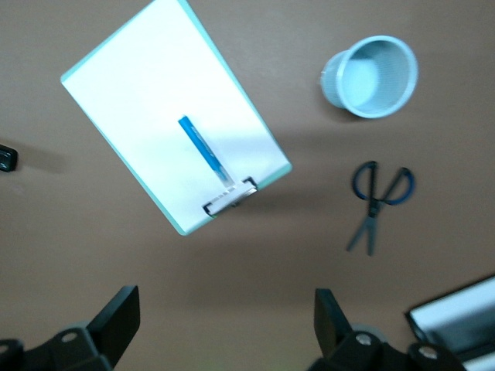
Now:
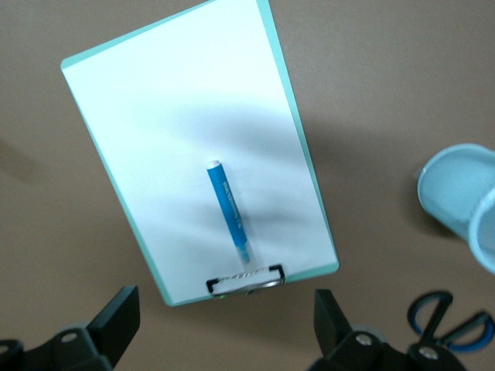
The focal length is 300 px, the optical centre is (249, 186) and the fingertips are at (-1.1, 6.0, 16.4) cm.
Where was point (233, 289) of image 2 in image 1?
[223, 206]
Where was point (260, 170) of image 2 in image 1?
[214, 111]
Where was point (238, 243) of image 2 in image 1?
[215, 168]
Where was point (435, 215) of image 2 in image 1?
[341, 105]
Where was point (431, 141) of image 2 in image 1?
[322, 55]
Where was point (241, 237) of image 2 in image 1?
[216, 163]
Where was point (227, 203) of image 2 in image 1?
[198, 141]
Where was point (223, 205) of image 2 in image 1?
[196, 143]
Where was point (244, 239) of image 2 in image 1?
[218, 164]
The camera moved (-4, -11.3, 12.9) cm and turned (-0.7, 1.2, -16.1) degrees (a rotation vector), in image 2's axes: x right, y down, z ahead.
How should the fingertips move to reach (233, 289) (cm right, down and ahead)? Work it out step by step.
In image 1: (223, 206)
Lens distortion: small
Corrected for the turn = (223, 206) rotated by (0.7, -1.2, 16.1) degrees = (213, 194)
Shift in y = 194 - 289 = -95 px
Pixels from centre = 194 - 186 = 8 px
Depth = (focal length * move down - pixels from centre * move ahead) / shift = (300 * (-11.3) - 8 * 12.9) / (-95) = (-3390 - 103.2) / (-95) = -3493.2 / (-95) = 36.8 cm
Right of the camera = (x - centre x) * depth / focal length = (233 - 249) * 36.8 / 300 = -2.0 cm
Down from the camera = (y - centre y) * depth / focal length = (289 - 186) * 36.8 / 300 = 12.6 cm
Offset = (right, down, depth) - fingertips = (-2.0, 12.6, 36.8) - (-1.1, 6.0, 16.4) = (-0.9, 6.6, 20.4) cm
Between the fingers? no
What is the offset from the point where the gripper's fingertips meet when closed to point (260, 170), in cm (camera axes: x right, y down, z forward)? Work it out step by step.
In image 1: (214, 111)
Lens distortion: small
Corrected for the turn = (214, 111) rotated by (0.7, -1.2, 16.1) degrees = (230, 99)
Shift in y = 99 - 170 = -71 px
Pixels from centre = 99 - 186 = -87 px
Depth = (focal length * move down - pixels from centre * move ahead) / shift = (300 * (-11.3) - (-87) * 12.9) / (-71) = (-3390 - (-1122.3)) / (-71) = -2267.7 / (-71) = 31.9 cm
Right of the camera = (x - centre x) * depth / focal length = (260 - 249) * 31.9 / 300 = 1.2 cm
Down from the camera = (y - centre y) * depth / focal length = (170 - 186) * 31.9 / 300 = -1.7 cm
Offset = (right, down, depth) - fingertips = (1.2, -1.7, 31.9) - (-1.1, 6.0, 16.4) = (2.3, -7.7, 15.5) cm
Between the fingers? no
